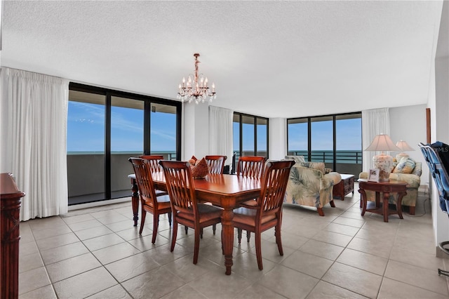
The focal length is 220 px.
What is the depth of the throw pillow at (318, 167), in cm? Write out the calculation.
Endpoints: (308, 162), (326, 171)
Physical size ≈ 34.4 cm
Size in the image = √((326 − 308)² + (171 − 162)²) = 20 px
Distance = focal length × physical size / size in the image = 220 × 34.4 / 20 = 378.4 cm
